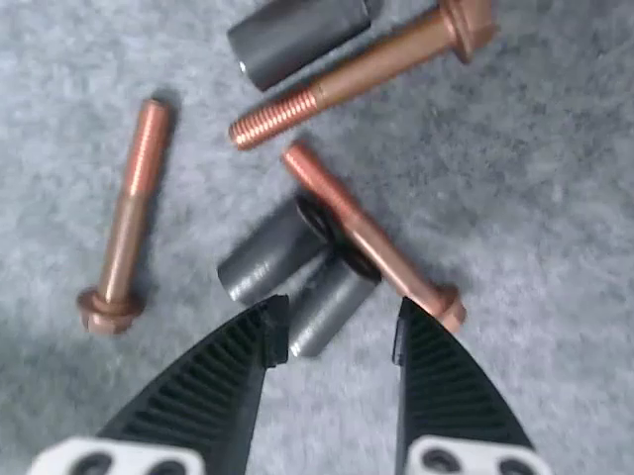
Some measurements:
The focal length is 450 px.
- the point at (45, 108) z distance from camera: 14 cm.
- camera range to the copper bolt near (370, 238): 13 cm.
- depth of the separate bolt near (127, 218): 14 cm.
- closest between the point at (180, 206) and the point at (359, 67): The point at (359, 67).
